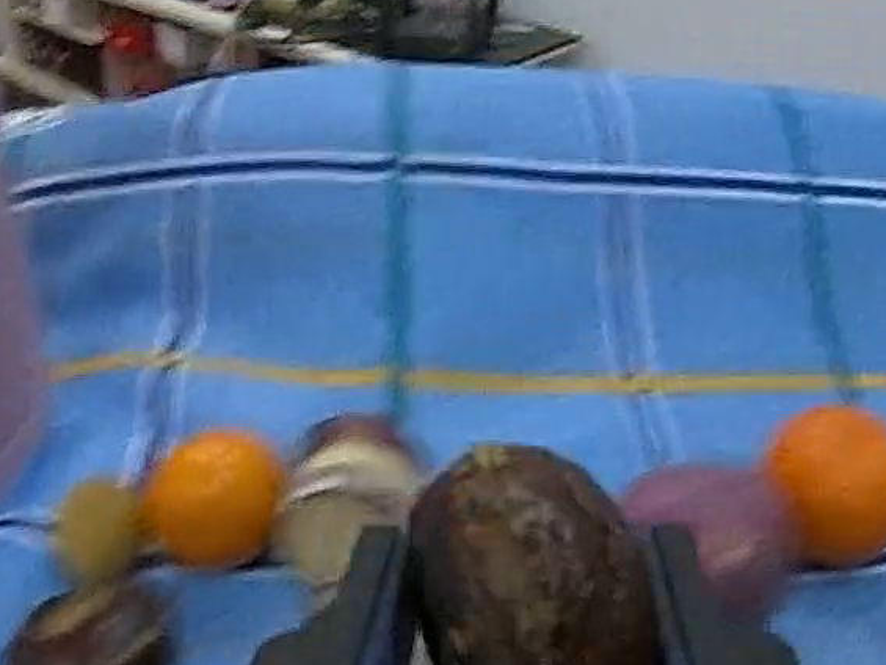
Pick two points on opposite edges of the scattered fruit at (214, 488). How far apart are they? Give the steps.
Actual size ≈ 3.6 cm
Edges: (214, 430), (214, 570)
Apparent size = 570 − 430 = 140 px
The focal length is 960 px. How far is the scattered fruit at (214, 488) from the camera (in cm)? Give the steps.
Distance from the camera = focal length × actual size ÷ apparent size = 960 × 3.6 ÷ 140 = 24.7 cm
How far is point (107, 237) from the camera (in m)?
0.326
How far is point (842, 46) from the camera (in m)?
1.369
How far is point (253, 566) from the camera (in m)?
0.239
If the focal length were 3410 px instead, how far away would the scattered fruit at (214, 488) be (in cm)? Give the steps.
Distance from the camera = focal length × actual size ÷ apparent size = 3410 × 3.6 ÷ 140 = 87.7 cm
